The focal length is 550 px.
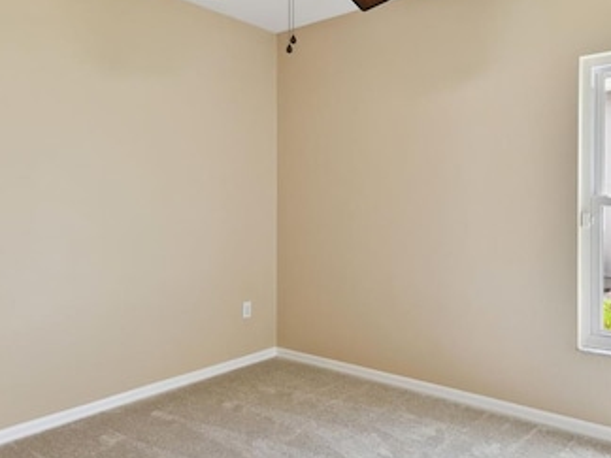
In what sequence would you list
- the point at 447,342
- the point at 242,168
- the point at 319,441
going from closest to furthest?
the point at 319,441 < the point at 447,342 < the point at 242,168

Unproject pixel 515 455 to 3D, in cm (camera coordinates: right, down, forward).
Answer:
(101, 108, 264)

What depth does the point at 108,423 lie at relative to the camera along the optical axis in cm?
312

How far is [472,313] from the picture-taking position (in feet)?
10.7

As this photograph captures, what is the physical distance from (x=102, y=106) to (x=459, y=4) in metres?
2.19

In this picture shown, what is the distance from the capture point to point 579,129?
2800 millimetres

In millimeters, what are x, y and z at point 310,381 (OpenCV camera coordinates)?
(40, 1019, 3755)

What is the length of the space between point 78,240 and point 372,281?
6.09 ft

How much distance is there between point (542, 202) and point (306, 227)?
176cm

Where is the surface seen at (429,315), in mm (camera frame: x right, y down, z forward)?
(784, 541, 3460)

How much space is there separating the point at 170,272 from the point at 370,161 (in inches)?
59.6

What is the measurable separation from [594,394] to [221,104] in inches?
115

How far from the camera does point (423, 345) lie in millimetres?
3496

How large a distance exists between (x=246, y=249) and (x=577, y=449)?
8.12ft

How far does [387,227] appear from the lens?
3.65 meters

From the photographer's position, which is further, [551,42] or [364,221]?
[364,221]

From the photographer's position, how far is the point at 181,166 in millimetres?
3680

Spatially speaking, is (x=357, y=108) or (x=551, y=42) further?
(x=357, y=108)

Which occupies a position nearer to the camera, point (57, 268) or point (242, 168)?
point (57, 268)

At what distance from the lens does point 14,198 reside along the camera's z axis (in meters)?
2.91

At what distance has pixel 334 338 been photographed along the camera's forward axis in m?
4.00

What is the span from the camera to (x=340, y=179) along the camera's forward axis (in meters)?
3.90

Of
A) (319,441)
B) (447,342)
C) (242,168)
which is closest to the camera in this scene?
(319,441)
